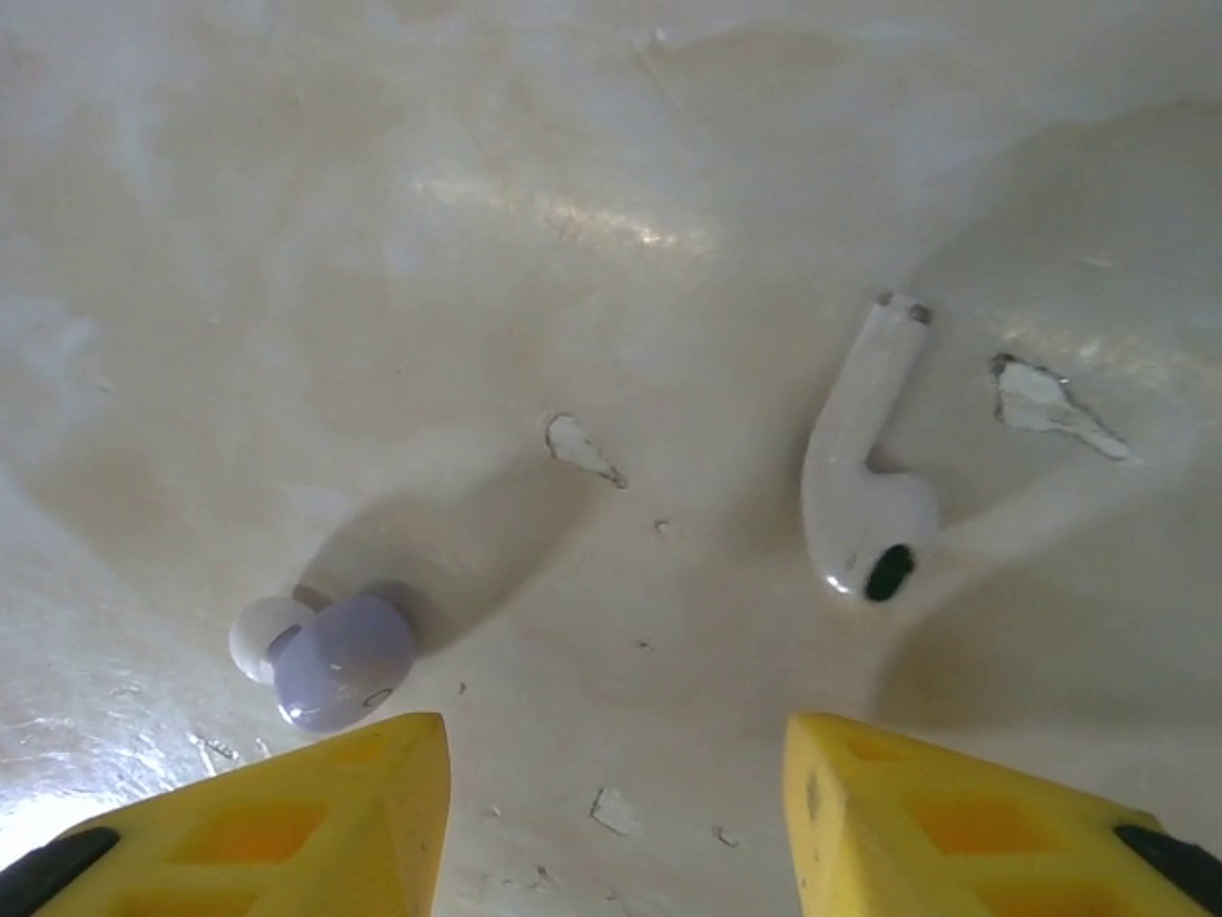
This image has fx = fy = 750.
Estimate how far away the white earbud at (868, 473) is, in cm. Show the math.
Actual size ≈ 3.2 cm
Edges: (863, 324), (873, 601)
Size in pixels = √((873 − 863)² + (601 − 324)²) = 277 px
Depth = focal length × actual size ÷ size in pixels = 750 × 3.2 ÷ 277 = 8.7 cm
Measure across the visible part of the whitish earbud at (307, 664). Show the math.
Actual size ≈ 2.5 cm
Edges: (240, 666), (411, 663)
Size in pixels = √((411 − 240)² + (666 − 663)²) = 171 px
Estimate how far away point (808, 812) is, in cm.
8.4
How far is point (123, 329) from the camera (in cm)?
10.6
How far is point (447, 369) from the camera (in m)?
0.095
